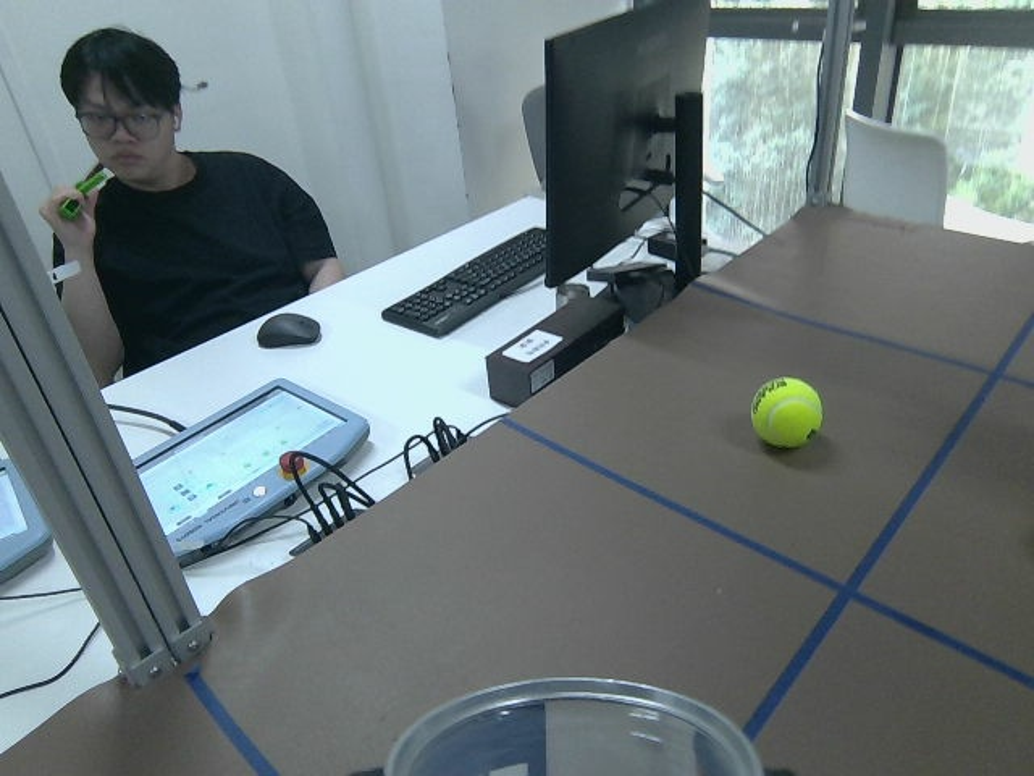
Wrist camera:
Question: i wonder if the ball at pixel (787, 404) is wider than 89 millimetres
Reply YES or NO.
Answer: NO

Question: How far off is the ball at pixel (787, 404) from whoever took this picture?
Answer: The camera is 0.732 metres from the ball at pixel (787, 404).

